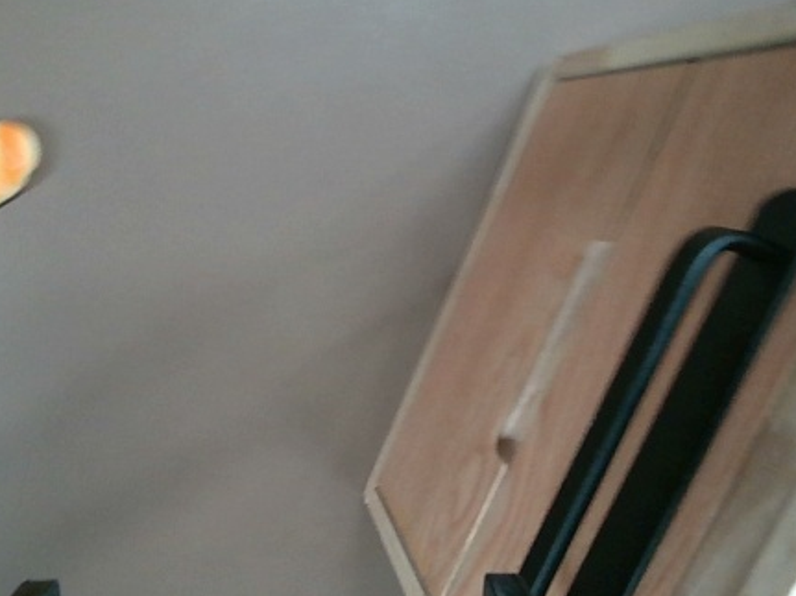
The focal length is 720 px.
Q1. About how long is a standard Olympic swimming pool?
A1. A standard Olympic swimming pool is 50 metres long.

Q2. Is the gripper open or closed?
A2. Open

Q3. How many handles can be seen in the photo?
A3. There is one handle.

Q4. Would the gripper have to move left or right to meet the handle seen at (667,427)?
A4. Right.

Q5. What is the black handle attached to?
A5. The black handle is on a wooden panel.

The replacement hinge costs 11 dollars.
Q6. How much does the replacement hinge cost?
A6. 11 dollars

